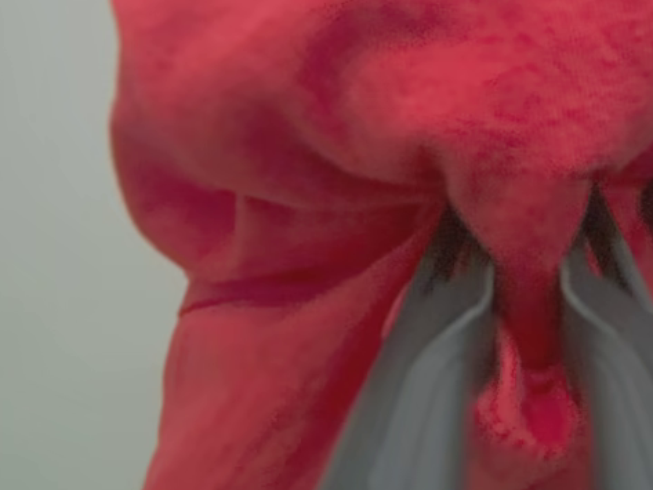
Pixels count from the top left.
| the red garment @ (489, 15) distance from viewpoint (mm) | 77 |
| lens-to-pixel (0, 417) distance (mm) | 681 |
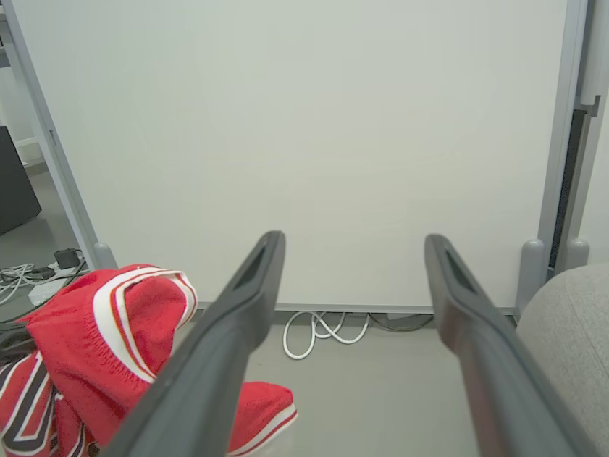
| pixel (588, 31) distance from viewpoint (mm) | 473 |
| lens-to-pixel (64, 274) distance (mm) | 1295 |
